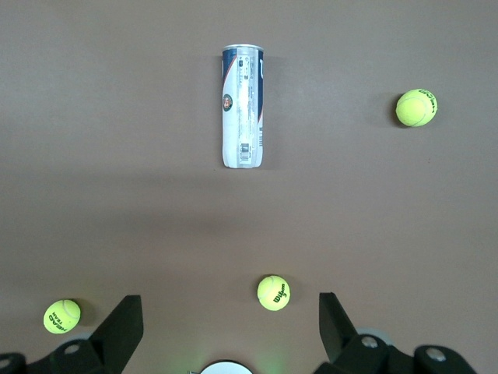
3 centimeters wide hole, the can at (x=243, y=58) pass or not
nope
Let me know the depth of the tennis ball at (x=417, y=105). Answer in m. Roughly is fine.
0.53 meters
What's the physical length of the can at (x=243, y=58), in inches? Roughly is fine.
8 inches
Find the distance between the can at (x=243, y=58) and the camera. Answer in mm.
506 millimeters
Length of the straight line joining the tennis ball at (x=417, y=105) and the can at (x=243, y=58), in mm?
318 millimeters
